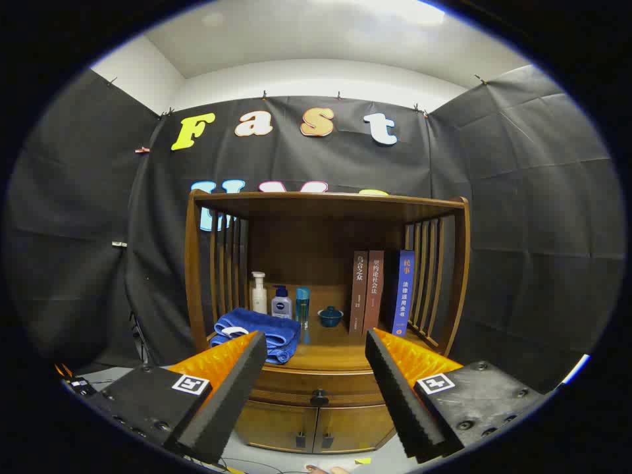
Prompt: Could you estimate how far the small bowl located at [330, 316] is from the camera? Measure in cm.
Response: ~60.1 centimetres

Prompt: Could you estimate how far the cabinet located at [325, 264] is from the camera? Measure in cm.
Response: ~74.7 centimetres

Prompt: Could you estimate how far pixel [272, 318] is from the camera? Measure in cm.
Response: ~52.2 centimetres

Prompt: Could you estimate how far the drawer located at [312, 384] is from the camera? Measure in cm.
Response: ~36.6 centimetres

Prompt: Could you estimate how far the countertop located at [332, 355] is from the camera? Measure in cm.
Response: ~44.0 centimetres

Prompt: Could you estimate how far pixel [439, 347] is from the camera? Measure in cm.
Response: ~37.0 centimetres

